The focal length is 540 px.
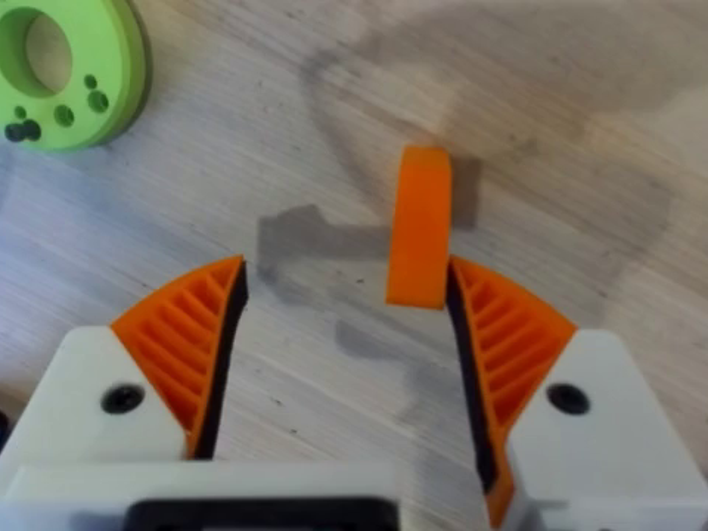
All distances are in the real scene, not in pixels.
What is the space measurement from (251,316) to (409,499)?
0.472ft

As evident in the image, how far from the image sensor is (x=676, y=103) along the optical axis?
23.1cm

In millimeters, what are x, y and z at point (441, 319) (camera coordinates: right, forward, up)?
(44, 277, -27)

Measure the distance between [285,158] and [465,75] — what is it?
8.9 cm

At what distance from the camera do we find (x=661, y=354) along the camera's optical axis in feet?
0.890

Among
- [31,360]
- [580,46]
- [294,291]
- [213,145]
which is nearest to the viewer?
[580,46]

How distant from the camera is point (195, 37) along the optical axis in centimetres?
24.1

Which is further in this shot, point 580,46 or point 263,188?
point 263,188

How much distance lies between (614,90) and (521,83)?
0.126ft

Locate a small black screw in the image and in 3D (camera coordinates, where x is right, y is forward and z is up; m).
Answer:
(19, 130), at (-0.150, 0.235, 0.061)

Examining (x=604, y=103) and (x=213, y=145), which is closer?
(x=604, y=103)

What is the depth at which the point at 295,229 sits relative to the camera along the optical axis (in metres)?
0.268

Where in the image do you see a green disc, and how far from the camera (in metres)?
(46, 67), 0.247 metres

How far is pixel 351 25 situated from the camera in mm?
233

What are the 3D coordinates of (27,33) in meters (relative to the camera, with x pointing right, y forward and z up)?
(-0.151, 0.242, 0.108)

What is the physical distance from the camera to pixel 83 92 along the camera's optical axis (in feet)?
0.765

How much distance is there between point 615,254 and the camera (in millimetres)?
256

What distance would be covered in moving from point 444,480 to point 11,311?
26.8 cm

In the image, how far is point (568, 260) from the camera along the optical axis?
0.852ft
